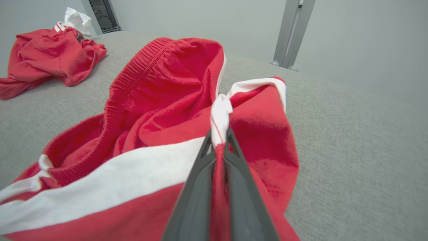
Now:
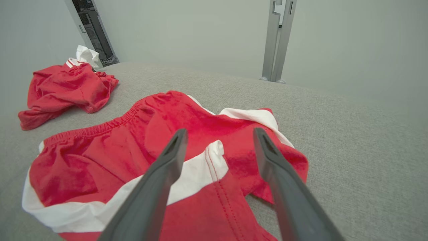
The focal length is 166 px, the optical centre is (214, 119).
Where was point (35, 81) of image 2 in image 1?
[18, 45]
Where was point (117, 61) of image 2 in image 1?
[120, 30]
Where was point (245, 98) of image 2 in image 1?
hidden
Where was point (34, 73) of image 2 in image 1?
[17, 36]
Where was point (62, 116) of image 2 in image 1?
[40, 87]
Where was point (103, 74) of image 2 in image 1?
[91, 42]
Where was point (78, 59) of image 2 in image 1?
[65, 23]
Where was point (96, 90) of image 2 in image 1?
[76, 60]
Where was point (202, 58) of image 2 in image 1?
[209, 34]
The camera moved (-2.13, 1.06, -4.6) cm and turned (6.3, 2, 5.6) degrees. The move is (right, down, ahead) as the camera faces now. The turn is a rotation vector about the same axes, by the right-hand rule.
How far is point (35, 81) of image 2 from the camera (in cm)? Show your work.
Same point in image 1: (18, 45)
Lens distortion: too large to triangulate
Estimated depth: about 37.7 cm
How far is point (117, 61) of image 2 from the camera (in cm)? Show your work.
Same point in image 1: (120, 30)
Lens distortion: small
With the camera's turn undone = (120, 30) rotated by (-6.3, -2, -5.6) degrees = (110, 60)
Shift in x = 110 - 117 = -7 px, too small to triangulate
Estimated depth: about 108.8 cm
